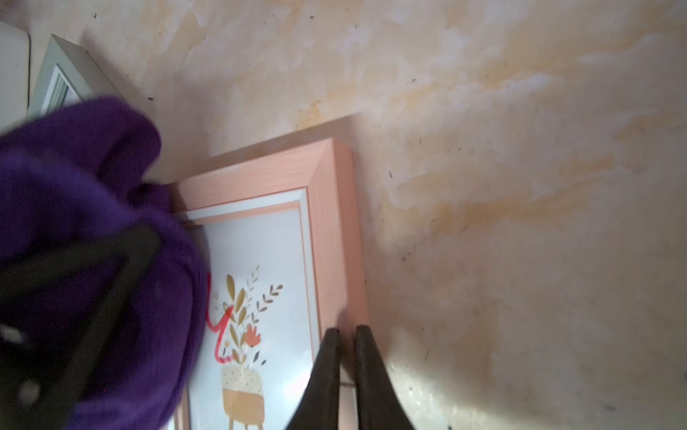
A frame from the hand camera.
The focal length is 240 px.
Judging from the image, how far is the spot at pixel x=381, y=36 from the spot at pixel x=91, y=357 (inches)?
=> 7.2
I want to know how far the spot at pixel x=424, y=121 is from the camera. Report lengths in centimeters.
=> 10.6
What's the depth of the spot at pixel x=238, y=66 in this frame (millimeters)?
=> 150
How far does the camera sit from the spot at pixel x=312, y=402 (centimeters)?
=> 6.0
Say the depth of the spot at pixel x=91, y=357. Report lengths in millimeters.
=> 100
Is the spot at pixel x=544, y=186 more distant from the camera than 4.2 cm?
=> yep
